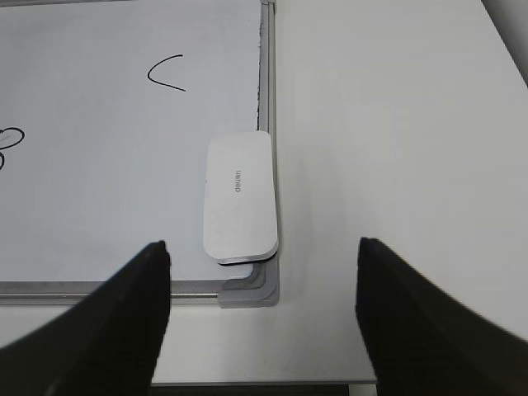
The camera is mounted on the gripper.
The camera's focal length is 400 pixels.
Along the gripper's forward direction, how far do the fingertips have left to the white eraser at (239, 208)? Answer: 193 mm.
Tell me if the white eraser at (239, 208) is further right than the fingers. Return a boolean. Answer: False
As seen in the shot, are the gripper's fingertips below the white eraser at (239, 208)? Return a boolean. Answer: True.
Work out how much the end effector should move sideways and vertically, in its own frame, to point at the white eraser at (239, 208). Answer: 15 mm to the left and 82 mm down.
